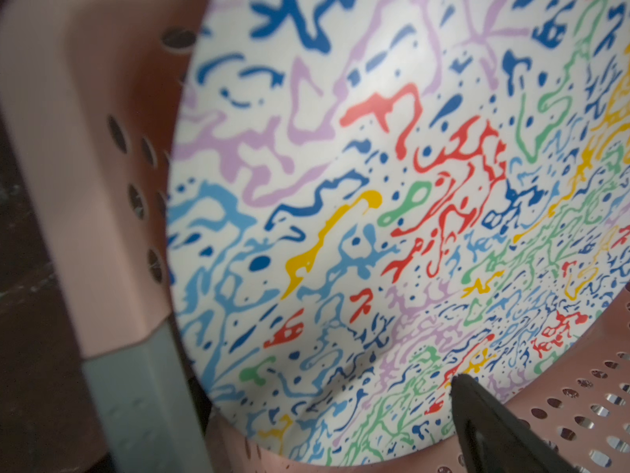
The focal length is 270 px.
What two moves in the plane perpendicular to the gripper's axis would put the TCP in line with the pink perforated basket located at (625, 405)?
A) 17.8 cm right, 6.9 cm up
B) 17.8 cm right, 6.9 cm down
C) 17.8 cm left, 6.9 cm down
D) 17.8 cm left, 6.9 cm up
B
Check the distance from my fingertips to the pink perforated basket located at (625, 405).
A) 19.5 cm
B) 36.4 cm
A
